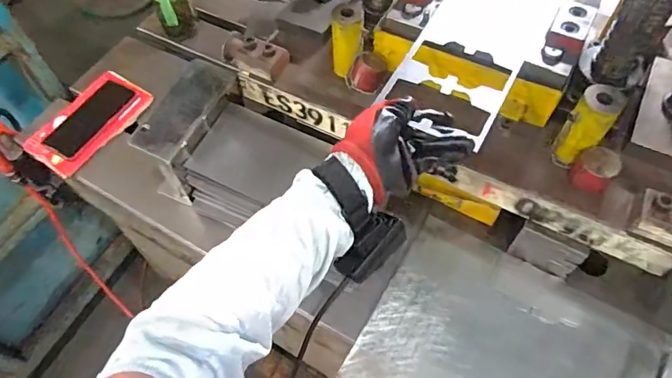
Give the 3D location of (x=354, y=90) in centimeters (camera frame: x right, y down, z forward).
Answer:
(2.4, -13.2, 63.7)

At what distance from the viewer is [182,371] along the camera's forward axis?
30.4 centimetres

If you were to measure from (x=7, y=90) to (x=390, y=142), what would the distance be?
3.107 feet

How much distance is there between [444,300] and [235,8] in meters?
0.676

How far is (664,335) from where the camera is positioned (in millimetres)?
604

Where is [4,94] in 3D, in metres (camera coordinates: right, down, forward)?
(-0.716, -0.204, 0.994)

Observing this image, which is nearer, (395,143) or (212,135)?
(395,143)

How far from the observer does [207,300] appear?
0.355 meters

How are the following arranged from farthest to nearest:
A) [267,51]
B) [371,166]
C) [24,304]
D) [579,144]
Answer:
[24,304] > [267,51] > [579,144] > [371,166]

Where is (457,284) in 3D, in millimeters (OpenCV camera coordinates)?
(159, 124, 645)

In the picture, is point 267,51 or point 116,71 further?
point 116,71

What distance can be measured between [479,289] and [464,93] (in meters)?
0.263

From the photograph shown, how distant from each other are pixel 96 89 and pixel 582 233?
78.7 centimetres

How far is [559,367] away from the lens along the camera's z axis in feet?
1.918

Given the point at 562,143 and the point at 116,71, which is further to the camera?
the point at 116,71

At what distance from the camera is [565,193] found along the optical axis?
1.860 feet

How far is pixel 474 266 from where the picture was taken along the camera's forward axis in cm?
65.8

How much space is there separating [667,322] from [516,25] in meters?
0.403

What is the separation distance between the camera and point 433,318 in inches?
24.41

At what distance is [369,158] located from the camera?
0.434m

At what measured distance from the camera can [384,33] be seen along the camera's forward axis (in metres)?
0.624

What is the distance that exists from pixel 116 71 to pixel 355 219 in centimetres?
67.7

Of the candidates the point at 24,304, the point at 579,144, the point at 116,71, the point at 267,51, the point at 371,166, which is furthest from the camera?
the point at 24,304
